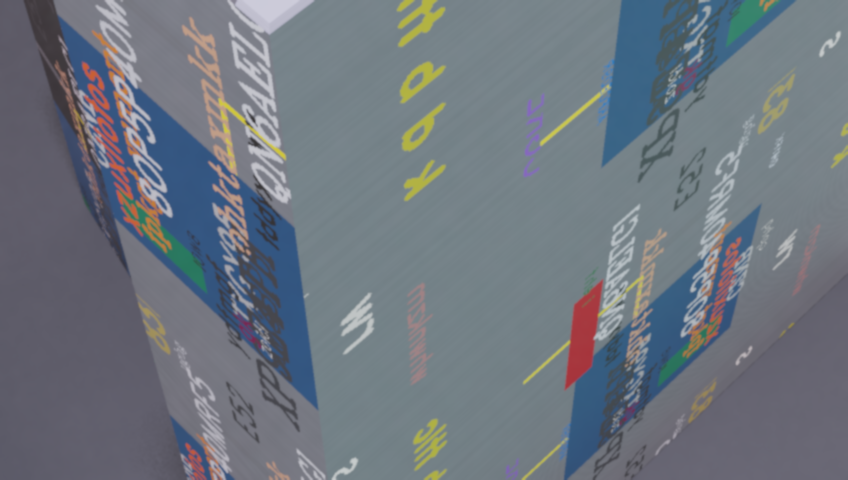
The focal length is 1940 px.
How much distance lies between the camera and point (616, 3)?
0.311 metres

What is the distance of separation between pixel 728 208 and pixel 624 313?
34 millimetres

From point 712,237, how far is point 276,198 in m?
0.179

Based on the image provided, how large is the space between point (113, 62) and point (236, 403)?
0.313ft

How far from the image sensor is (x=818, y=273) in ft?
1.729

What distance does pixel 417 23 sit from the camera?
0.265 metres

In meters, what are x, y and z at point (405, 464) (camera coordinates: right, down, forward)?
(-0.004, 0.044, 0.378)

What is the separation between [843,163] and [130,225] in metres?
0.203

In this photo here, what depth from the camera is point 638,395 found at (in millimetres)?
472

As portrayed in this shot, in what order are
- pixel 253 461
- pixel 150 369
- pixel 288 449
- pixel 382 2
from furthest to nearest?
pixel 150 369
pixel 253 461
pixel 288 449
pixel 382 2

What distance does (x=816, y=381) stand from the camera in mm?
535

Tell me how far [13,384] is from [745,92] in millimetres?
244

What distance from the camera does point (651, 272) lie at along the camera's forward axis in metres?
0.416

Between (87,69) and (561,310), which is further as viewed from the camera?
(561,310)

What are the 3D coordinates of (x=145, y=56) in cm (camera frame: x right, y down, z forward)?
(-4.0, -2.7, 28.0)

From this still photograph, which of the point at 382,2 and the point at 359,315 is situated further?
the point at 359,315

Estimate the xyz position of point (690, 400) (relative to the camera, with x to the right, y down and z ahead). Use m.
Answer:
(0.071, 0.043, 0.513)

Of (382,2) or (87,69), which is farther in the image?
(87,69)

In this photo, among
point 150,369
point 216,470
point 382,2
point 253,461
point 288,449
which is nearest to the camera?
point 382,2

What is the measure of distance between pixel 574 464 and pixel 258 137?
0.223 meters

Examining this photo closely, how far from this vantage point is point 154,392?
536 mm

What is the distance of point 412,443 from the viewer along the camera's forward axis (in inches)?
14.71

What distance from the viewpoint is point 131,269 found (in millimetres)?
363
